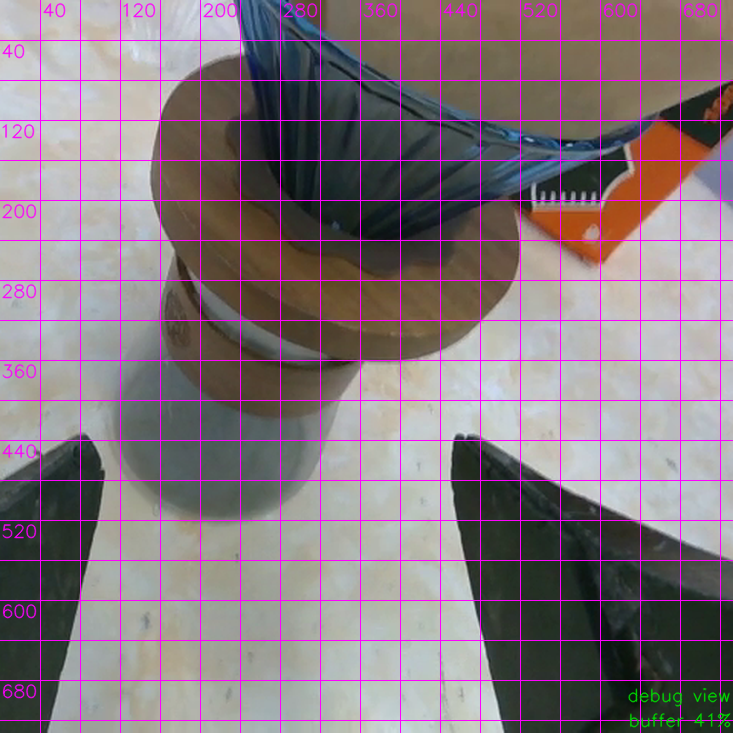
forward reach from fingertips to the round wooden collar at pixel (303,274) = 3 cm
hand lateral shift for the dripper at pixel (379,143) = 2 cm to the right
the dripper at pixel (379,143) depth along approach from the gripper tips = 3 cm
